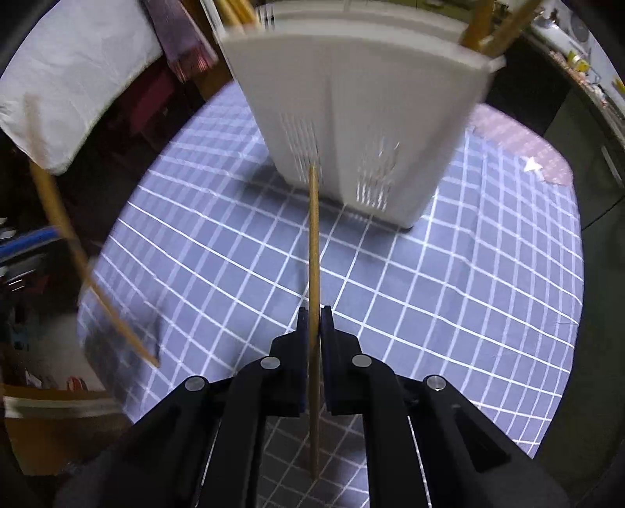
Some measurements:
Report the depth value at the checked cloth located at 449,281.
17.6 cm.

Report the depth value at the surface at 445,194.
20.2 cm.

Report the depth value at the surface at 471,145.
21.8 cm.

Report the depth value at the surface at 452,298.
17.2 cm.

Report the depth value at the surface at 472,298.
16.9 cm.

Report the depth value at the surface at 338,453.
14.5 cm.

